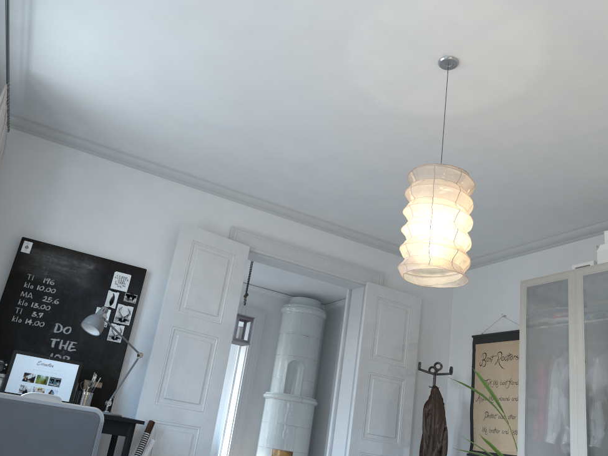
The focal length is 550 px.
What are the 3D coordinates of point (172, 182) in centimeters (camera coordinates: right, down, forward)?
(-116, -40, 488)

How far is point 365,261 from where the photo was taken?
221 inches

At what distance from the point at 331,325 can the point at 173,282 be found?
14.3 ft

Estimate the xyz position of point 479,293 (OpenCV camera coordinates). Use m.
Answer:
(1.80, 0.67, 5.66)

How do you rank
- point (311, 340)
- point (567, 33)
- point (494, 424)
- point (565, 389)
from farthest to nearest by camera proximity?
point (311, 340) → point (565, 389) → point (494, 424) → point (567, 33)

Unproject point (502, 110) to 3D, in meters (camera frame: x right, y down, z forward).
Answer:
(1.19, -0.71, 3.34)

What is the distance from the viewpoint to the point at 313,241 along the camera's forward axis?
539 centimetres

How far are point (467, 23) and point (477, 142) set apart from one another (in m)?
1.12

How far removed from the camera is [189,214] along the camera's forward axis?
4.88m

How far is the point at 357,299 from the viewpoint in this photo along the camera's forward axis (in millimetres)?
5557

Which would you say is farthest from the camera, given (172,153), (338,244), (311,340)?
(311,340)

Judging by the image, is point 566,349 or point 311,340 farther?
point 311,340

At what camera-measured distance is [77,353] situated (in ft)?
13.5

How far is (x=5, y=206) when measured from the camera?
13.8ft

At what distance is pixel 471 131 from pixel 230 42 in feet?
5.35

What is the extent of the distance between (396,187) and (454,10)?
1970 millimetres

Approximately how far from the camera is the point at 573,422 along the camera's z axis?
3493mm

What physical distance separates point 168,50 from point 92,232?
1831mm

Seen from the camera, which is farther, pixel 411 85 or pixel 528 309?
pixel 528 309

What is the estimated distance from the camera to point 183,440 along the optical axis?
4250mm

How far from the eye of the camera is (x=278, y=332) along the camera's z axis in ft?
27.1

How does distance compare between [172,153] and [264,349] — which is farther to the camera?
[264,349]

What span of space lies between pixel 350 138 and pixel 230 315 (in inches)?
73.4
